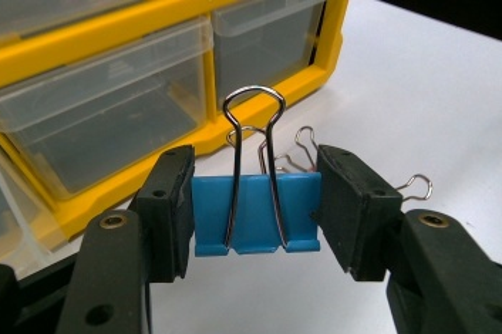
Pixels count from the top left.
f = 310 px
1. How much does the organizer at pixel (91, 115) measure along its longest side?
(1) 1.1 centimeters
(2) 2.4 centimeters
(3) 5.2 centimeters
(4) 11.1 centimeters
(4)
2. need distance the organizer at pixel (91, 115) to the binder clip at pixel (256, 209)
(1) 11.6 centimeters
(2) 18.0 centimeters
(1)
3. Which one's further back, the organizer at pixel (91, 115) or the binder clip at pixel (256, 209)?
(1) the organizer
(2) the binder clip
(1)
